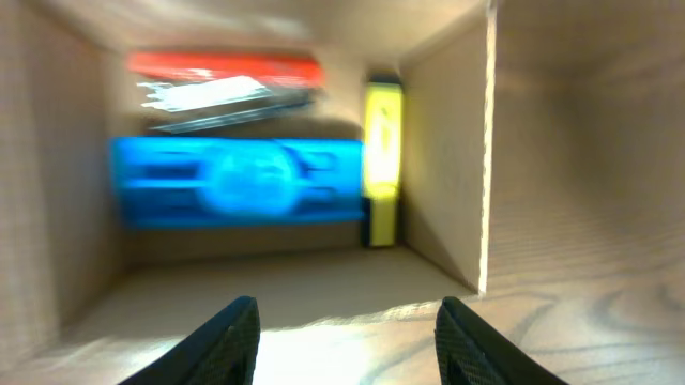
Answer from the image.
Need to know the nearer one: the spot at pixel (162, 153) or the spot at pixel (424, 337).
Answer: the spot at pixel (162, 153)
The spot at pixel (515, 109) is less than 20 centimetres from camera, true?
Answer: nope
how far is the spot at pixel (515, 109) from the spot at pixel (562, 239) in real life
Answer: approximately 12.3 centimetres
